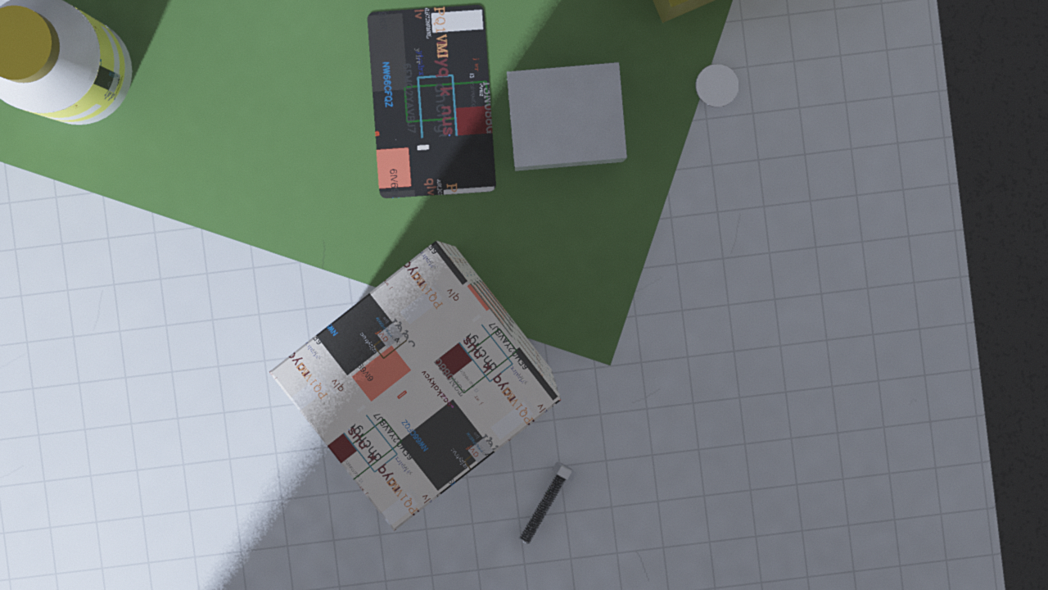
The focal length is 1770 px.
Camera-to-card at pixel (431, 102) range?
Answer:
816 mm
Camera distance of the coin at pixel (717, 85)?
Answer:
815 mm
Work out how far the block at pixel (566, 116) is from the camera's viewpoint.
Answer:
786 mm
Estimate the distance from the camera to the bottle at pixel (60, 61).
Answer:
728 mm
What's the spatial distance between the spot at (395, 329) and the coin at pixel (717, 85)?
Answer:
256 mm
